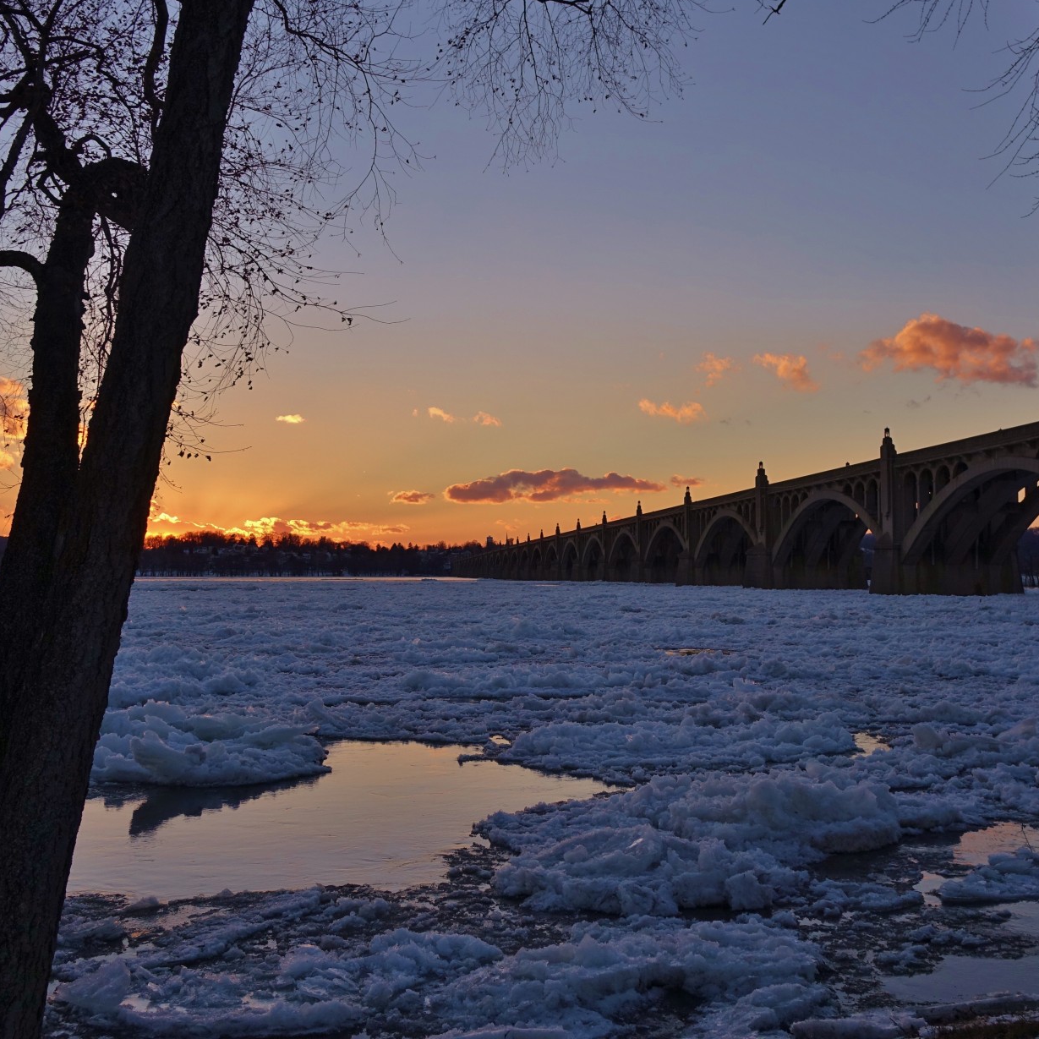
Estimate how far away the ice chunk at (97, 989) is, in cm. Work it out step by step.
Edges: (56, 999), (125, 961)
Real size ≈ 31.5 cm
Size in pixels = √((125 − 56)² + (999 − 961)²) = 79 px
Focal length ≈ 1060 px
Distance from the camera = focal length × real size / size in pixels = 1060 × 31.5 / 79 = 422.7 cm
